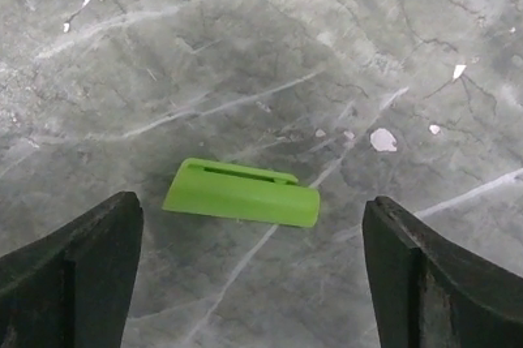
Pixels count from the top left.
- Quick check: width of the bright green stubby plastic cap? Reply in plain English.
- Just about 1.4 cm.
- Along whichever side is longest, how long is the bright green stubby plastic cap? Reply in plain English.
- Roughly 4.1 cm.
